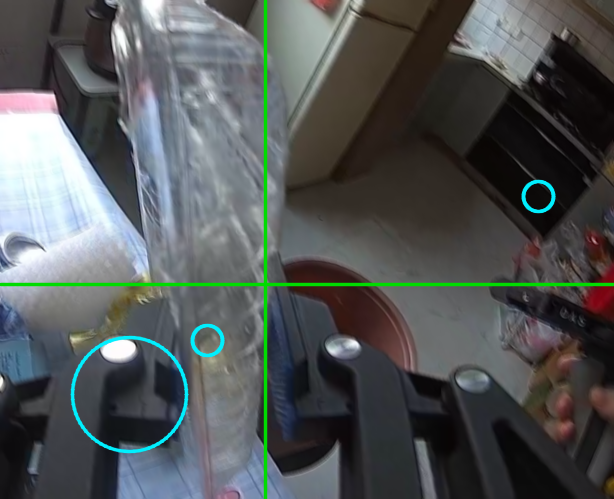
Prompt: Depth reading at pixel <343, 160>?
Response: I'd say 2.12m.

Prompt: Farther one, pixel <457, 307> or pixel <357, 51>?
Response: Pixel <457, 307>, I'd say.

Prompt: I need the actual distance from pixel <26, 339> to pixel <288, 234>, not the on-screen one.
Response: approx 1.49m

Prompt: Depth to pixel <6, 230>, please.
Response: Roughly 0.37m.

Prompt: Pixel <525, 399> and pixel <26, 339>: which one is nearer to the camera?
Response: Should be pixel <26, 339>.

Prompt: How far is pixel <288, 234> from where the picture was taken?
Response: 1.76m or so.

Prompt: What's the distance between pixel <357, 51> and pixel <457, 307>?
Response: approx 1.26m

